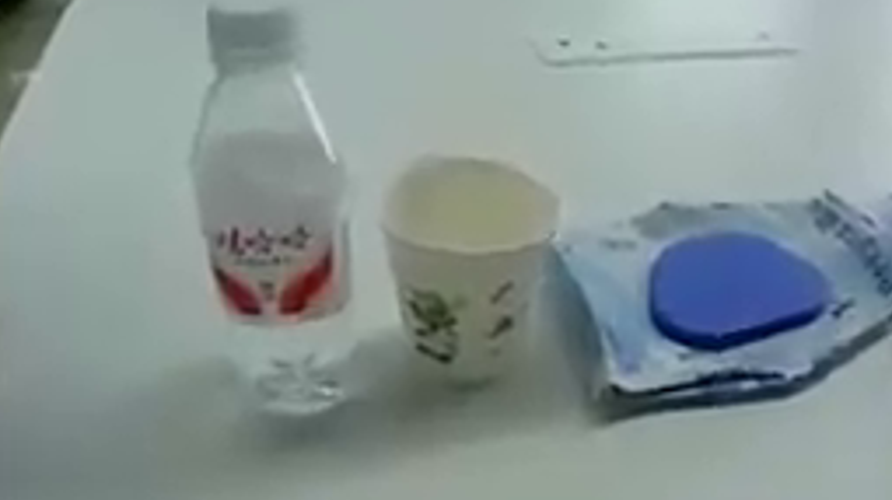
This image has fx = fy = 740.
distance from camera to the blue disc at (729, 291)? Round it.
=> Its depth is about 15 in.
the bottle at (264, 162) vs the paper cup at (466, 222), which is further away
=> Looks like the paper cup.
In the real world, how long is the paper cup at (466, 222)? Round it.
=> It's 4 in long.
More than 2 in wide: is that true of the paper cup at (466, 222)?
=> Yes.
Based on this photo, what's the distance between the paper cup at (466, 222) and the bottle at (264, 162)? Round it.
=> Roughly 4 in in a straight line.
